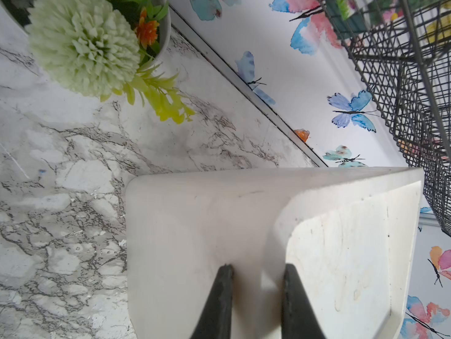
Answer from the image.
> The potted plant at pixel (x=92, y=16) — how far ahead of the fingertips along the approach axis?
9.5 centimeters
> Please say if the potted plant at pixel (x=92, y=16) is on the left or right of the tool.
Left
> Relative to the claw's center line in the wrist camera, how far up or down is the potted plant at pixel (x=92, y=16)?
Up 10.4 centimeters
